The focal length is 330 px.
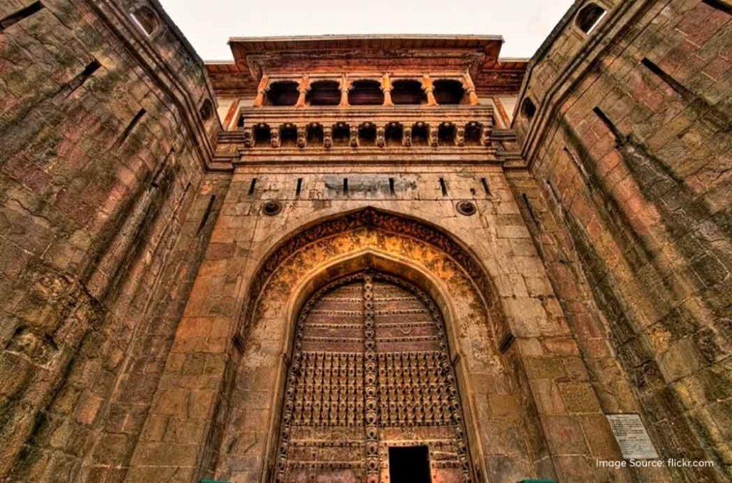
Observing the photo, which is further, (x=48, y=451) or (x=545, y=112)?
(x=545, y=112)

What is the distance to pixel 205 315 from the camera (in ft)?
15.6

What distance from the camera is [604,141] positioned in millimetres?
5000

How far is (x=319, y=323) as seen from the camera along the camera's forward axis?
18.9 ft

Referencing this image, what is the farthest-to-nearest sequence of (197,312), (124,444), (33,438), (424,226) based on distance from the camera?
1. (424,226)
2. (197,312)
3. (124,444)
4. (33,438)

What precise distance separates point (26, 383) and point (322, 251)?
4080 mm

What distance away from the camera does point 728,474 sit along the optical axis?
123 inches

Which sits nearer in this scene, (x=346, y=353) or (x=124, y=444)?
(x=124, y=444)

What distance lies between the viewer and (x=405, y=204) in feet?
20.4

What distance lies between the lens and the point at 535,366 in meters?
4.33

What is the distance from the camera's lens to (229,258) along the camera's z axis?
213 inches

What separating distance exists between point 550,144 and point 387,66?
528 cm

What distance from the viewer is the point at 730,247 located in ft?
11.2

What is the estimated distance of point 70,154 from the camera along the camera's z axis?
3.98 meters

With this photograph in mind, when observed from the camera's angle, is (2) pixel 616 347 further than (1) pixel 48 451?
Yes

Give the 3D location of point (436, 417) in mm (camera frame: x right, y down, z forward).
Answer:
(1024, 2558, 4734)

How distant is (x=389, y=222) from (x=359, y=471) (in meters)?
3.95

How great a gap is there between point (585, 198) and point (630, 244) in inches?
44.2

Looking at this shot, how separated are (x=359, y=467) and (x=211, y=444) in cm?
193

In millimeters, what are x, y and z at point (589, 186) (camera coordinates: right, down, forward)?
(3539, -872, 5156)

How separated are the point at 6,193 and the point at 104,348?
2.00m

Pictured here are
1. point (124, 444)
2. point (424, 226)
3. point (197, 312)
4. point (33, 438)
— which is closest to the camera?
point (33, 438)

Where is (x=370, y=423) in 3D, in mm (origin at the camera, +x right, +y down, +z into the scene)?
(67, 2602, 4664)
